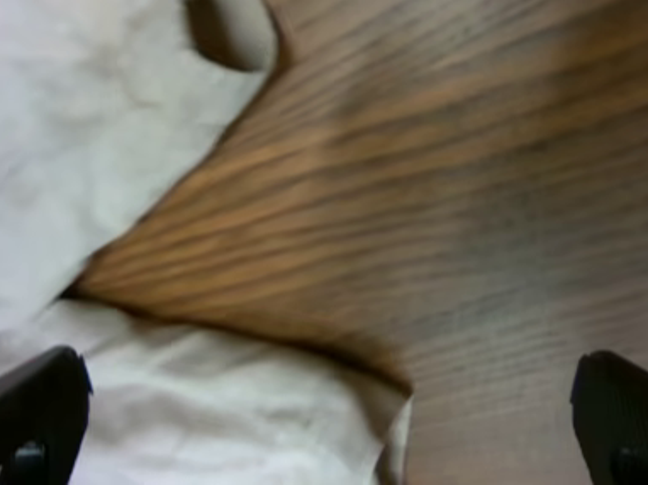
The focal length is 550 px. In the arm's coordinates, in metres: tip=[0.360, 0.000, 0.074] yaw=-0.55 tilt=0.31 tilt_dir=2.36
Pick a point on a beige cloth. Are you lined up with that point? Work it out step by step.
Beige cloth: at (12, 102)
Going straight down, the gripper lands at: (412, 196)
Error right in the image ~ -0.157 m
Error up in the image ~ 0.019 m
Image right, in the arm's axes = (cos(yaw), sin(yaw)) = (cos(-0.55), sin(-0.55)) = (0.853, -0.523)
Image up, in the arm's axes = (-sin(yaw), cos(yaw)) = (0.523, 0.853)
Move = error right * image right + error up * image up = -0.157 * (0.853, -0.523) + 0.019 * (0.523, 0.853) = (-0.124, 0.098) m
New position = tip + move = (0.360, 0.000) + (-0.124, 0.098) = (0.236, 0.098) m
Length of the move = sqrt((-0.124)**2 + 0.098**2) = 0.158 m
Lined up (within 0.02 m)? 0.158 >= 0.02, so no
